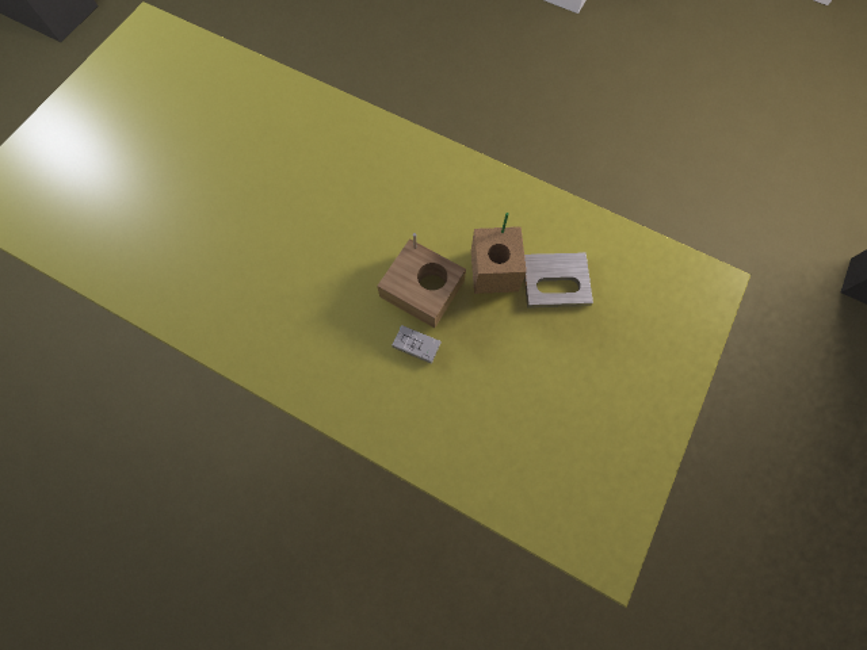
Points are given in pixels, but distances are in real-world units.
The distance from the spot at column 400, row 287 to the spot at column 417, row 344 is 82 mm.
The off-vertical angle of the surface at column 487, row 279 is 2°.
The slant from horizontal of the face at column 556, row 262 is 0°.
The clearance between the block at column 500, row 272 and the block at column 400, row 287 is 13 mm.
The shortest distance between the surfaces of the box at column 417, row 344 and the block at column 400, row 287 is 17 mm.
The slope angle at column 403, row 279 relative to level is 0°.
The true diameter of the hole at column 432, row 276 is 42 mm.
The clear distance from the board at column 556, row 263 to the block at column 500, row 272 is 10 mm.
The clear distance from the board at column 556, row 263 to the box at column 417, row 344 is 137 mm.
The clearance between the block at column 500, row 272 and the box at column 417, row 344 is 91 mm.
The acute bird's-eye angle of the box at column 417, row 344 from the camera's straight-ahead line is 67°.
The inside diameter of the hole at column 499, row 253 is 31 mm.
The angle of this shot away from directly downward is 19°.
